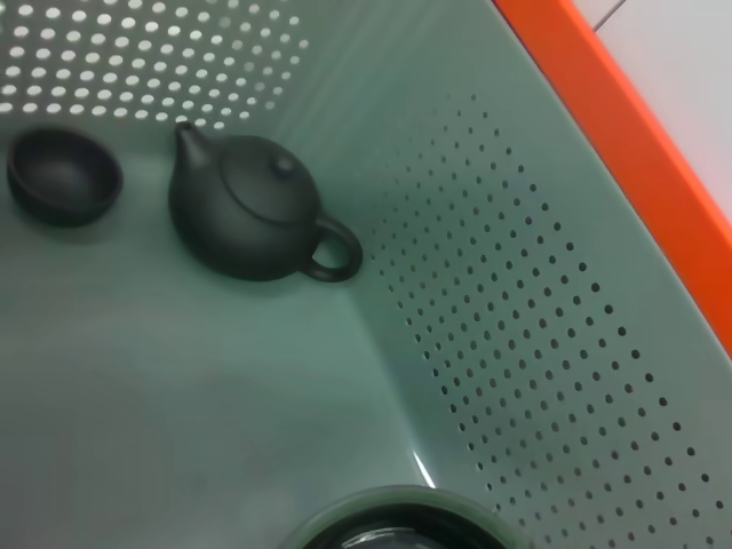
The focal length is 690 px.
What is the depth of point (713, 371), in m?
0.252
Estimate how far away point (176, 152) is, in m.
0.341
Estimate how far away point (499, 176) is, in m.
0.309
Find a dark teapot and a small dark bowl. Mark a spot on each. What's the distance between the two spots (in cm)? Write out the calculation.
Dark teapot: at (247, 212), depth: about 32.8 cm
Small dark bowl: at (63, 177), depth: about 31.6 cm
Offset across the image: about 8.2 cm
Depth offset = 32.8 - 31.6 = 1.2 cm
Straight-line distance = sqrt(offset across the image^2 + depth offset^2) = sqrt(8.2^2 + 1.2^2) = 8.3 cm
